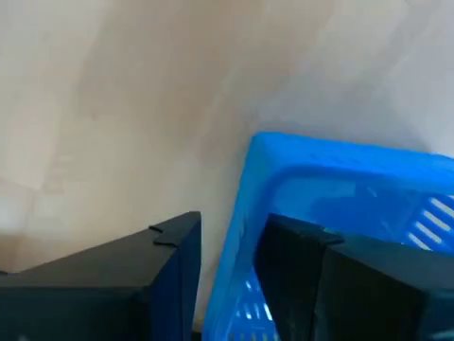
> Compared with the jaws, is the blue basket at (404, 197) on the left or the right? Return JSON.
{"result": "right"}
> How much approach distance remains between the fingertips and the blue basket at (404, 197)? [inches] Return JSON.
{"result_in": 1.1}
